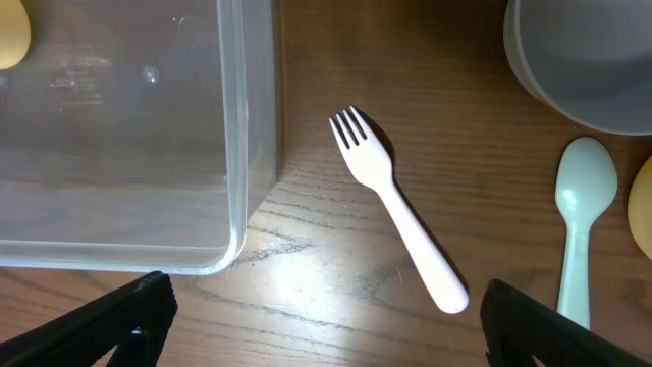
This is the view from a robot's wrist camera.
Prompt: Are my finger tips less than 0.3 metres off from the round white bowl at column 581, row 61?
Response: yes

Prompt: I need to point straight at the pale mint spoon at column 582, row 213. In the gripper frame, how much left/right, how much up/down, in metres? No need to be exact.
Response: 0.16 metres right, 0.03 metres down

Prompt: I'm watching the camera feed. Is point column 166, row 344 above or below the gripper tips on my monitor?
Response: below

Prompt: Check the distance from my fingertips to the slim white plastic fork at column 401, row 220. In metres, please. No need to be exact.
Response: approx. 0.14 metres

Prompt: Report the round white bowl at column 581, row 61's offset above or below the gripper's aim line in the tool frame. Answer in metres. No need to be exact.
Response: 0.06 metres up

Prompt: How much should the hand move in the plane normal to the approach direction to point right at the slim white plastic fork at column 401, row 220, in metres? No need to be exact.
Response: 0.05 metres right, 0.05 metres down

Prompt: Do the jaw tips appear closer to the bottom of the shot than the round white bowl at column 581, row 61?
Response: yes

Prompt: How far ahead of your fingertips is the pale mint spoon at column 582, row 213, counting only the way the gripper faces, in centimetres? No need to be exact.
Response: approx. 11 centimetres

